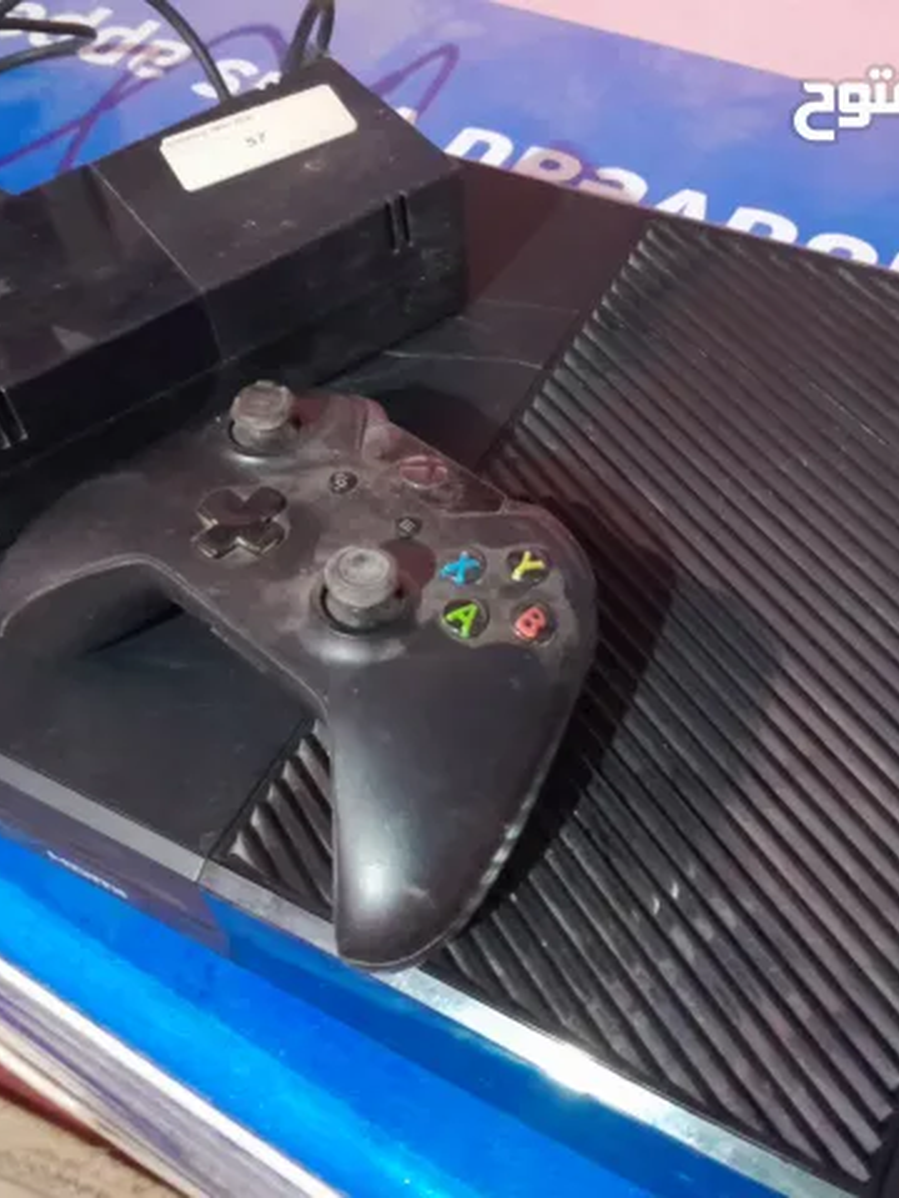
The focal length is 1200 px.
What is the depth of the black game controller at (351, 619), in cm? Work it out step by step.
Edges: (47, 508), (476, 911)
Actual span ~ 14.3 cm
Span in the image = sqrt((476 - 47)**2 + (911 - 508)**2) = 589 px
Depth = focal length * actual span / span in the image = 1200 * 14.3 / 589 = 29.1 cm
